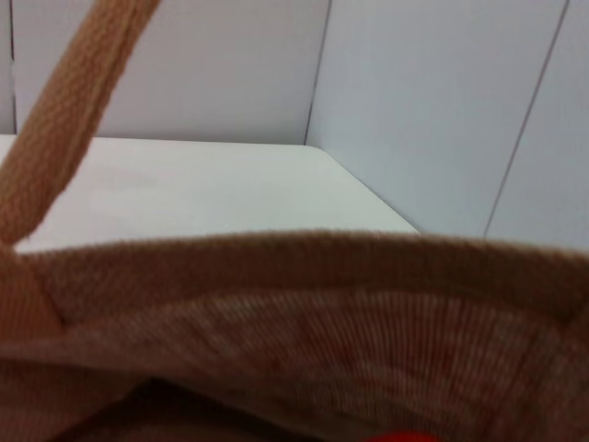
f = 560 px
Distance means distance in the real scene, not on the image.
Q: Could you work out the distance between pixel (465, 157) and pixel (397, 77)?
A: around 5.9 inches
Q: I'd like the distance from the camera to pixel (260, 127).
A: around 31.3 inches
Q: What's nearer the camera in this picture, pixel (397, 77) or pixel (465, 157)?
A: pixel (465, 157)
